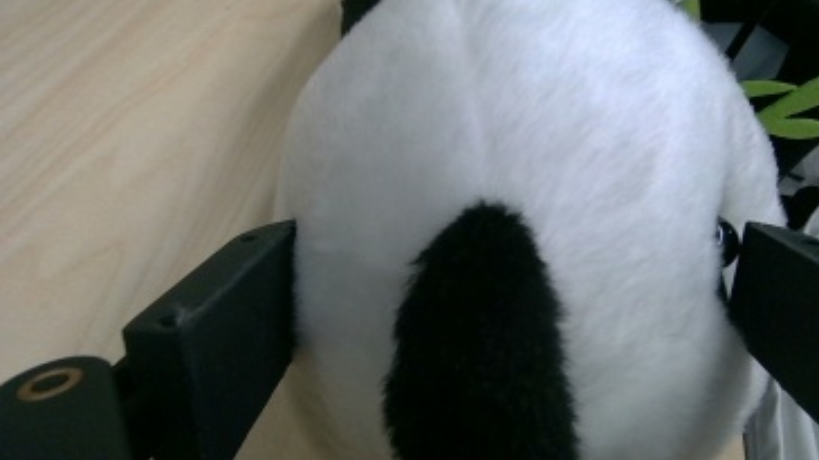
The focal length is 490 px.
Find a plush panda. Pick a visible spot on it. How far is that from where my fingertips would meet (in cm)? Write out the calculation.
Where the fingertips would meet: pixel (517, 243), depth ≈ 11.4 cm
Plush panda: pixel (530, 144), depth ≈ 8.9 cm
Ahead = object depth - fingertip depth = 8.9 - 11.4 = -2.5 cm
Right of the fingertips ≈ 0.0 cm
Down from the fingertips ≈ -2.0 cm
Total distance = √(ahead² + right² + down²) = √((-2.5)² + 0.0² + (-2.0)²) = 3.2 cm
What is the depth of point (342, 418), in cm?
8.5
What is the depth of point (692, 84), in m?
0.099
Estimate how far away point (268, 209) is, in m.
0.182
